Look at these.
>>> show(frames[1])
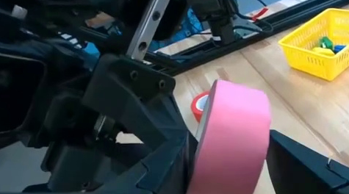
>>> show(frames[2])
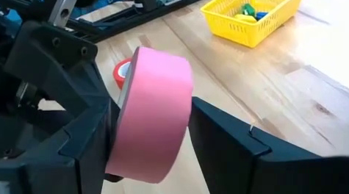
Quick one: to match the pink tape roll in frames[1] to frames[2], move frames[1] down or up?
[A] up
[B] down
[A]
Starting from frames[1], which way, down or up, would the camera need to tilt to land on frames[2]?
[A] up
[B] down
[B]
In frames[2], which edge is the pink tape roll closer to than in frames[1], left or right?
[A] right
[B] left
[B]
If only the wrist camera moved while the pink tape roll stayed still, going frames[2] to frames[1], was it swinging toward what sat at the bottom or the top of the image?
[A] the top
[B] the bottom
[A]
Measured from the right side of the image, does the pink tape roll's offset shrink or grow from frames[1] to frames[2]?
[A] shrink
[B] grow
[B]
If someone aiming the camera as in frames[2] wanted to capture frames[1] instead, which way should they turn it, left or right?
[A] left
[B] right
[A]
